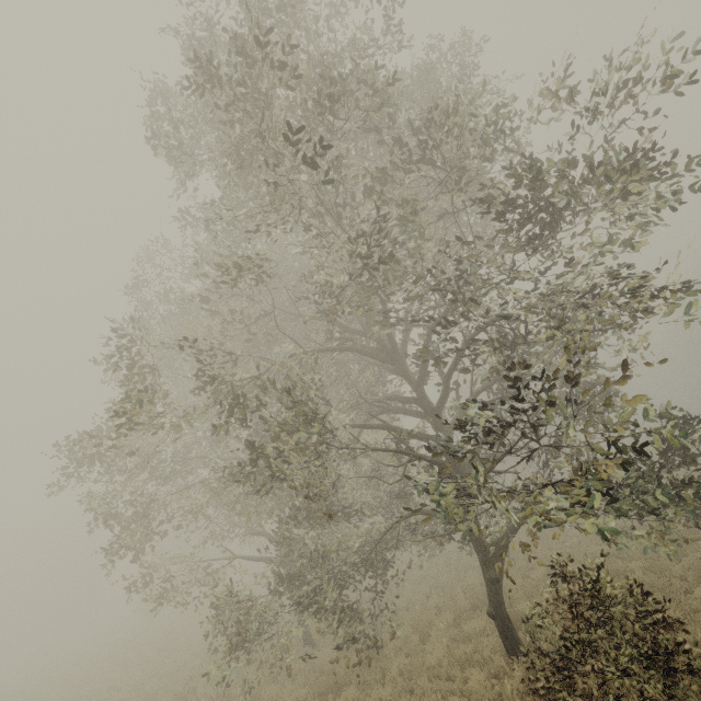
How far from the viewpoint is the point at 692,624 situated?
24.1 feet

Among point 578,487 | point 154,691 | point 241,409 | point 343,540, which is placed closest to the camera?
point 578,487

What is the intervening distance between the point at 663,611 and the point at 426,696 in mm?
5418

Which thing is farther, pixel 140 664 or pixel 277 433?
pixel 140 664

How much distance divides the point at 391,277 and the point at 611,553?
42.7 ft

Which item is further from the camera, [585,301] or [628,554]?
[628,554]

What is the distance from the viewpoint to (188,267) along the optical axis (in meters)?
14.8

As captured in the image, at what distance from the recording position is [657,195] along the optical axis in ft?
18.7

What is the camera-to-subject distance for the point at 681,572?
30.9 feet

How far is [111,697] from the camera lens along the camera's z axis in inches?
581

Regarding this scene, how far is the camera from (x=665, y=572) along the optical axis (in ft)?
31.4

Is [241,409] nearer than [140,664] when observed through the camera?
Yes

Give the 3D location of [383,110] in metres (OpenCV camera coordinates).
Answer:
(0.98, -7.08, 10.33)

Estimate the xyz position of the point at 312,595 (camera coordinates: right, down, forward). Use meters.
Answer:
(-0.99, 6.41, 9.18)

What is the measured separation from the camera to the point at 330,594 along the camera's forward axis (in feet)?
30.2

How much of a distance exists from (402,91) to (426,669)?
13.6 meters

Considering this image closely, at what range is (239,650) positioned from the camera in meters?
10.1

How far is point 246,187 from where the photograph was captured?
8352 millimetres

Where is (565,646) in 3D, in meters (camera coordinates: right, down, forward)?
(3.34, 4.59, 5.43)

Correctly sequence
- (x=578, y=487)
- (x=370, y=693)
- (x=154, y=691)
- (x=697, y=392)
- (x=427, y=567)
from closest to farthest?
(x=578, y=487) < (x=370, y=693) < (x=154, y=691) < (x=427, y=567) < (x=697, y=392)
